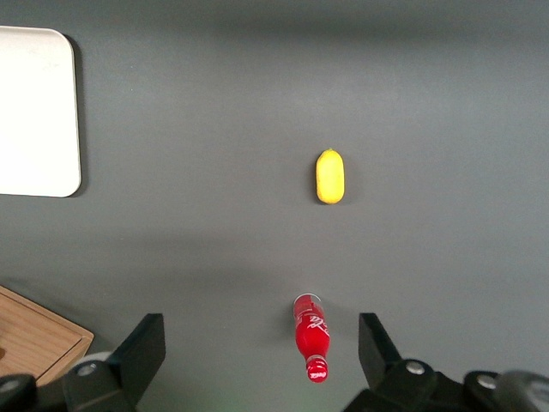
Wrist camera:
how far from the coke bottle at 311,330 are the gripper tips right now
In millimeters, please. Around 368 mm
